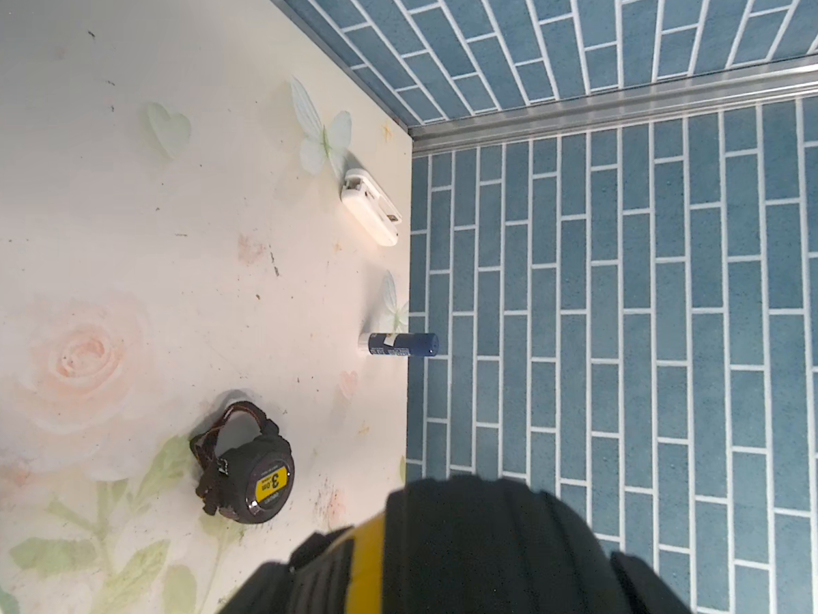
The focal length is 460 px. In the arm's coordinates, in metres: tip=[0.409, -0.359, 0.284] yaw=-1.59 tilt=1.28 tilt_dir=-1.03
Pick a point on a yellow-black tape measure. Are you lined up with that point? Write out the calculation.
Yellow-black tape measure: pixel (369, 578)
Going straight down, the gripper lands at: (327, 546)
Gap right in the image ≈ -0.025 m (measured parallel to the ground, though from here the point appears right of the landing spot)
Gap up in the image ≈ 0.009 m (measured parallel to the ground, though from here the point appears below the landing spot)
Image right, in the arm's axes = (cos(yaw), sin(yaw)) = (cos(-1.59), sin(-1.59)) = (-0.019, -1.000)
Image up, in the arm's axes = (-sin(yaw), cos(yaw)) = (1.000, -0.019)
Move = gap right × image right + gap up × image up = -0.025 × (-0.019, -1.000) + 0.009 × (1.000, -0.019) = (0.009, 0.025) m
New position = tip + move = (0.409, -0.359) + (0.009, 0.025) = (0.418, -0.334) m
Length of the move = √(0.009² + 0.025²) = 0.027 m
Lined up (within 0.02 m)? 0.027 ≥ 0.02, so no
